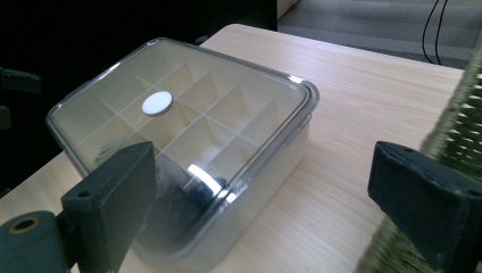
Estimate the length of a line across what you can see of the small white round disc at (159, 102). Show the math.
Real size: about 3.4 cm
Edges: (143, 108), (172, 98)
Apparent size = sqrt((172 - 143)^2 + (108 - 98)^2) = 31 px
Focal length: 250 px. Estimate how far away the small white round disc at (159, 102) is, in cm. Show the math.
Depth = focal length * real size / apparent size = 250 * 3.4 / 31 = 27.4 cm
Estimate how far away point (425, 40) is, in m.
1.29
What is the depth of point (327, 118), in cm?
31.1
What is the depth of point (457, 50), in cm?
120.5
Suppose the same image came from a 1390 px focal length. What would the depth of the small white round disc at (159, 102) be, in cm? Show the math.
Depth = focal length * real size / apparent size = 1390 * 3.4 / 31 = 152.5 cm
